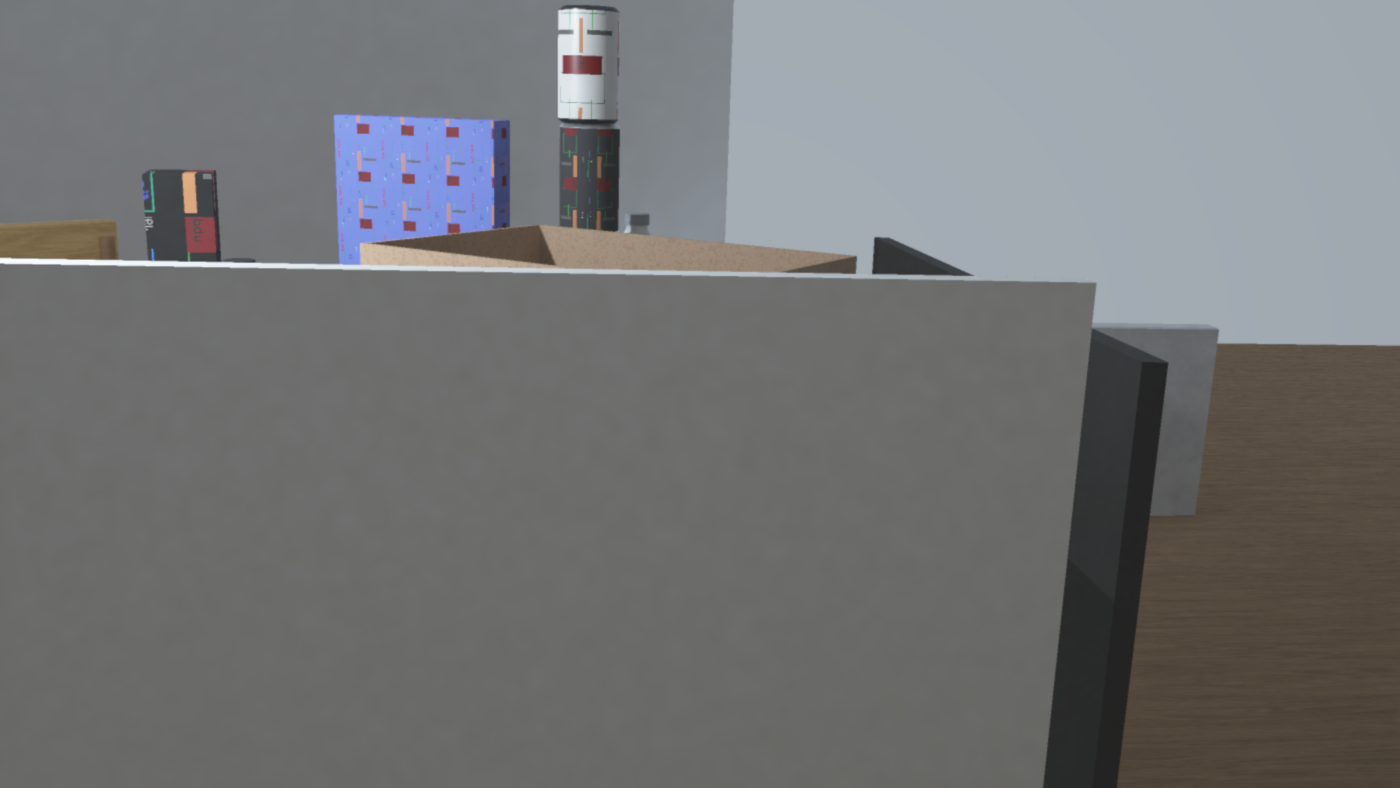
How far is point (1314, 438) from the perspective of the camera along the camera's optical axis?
4388 mm

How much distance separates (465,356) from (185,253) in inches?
27.09

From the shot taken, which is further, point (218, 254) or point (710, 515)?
point (218, 254)

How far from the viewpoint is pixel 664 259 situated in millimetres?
1267

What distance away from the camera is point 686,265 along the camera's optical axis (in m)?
1.25

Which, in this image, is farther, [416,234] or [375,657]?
[416,234]

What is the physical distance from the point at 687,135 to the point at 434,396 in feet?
19.55

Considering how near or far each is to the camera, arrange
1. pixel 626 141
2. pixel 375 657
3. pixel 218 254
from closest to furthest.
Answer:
pixel 375 657, pixel 218 254, pixel 626 141

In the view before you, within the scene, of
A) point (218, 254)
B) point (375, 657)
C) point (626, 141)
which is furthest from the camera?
point (626, 141)

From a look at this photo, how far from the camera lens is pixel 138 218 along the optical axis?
4476 millimetres

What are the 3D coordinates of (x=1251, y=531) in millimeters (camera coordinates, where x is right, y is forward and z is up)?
(1509, 3377, -376)

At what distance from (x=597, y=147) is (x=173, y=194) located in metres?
0.44

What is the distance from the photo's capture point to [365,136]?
138.6 cm

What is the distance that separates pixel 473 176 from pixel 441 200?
0.156 ft

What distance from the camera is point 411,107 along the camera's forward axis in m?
5.25

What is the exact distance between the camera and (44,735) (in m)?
0.79

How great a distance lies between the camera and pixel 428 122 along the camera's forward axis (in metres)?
1.37

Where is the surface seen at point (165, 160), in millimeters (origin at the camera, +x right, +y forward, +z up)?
(-1953, 4512, 853)

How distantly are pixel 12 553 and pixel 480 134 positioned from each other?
2.419 ft

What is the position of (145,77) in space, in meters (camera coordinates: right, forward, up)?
(-1.979, 4.406, 1.130)

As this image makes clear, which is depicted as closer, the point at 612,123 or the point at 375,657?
the point at 375,657

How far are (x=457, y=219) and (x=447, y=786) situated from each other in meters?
0.73

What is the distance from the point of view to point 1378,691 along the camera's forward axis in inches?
96.51
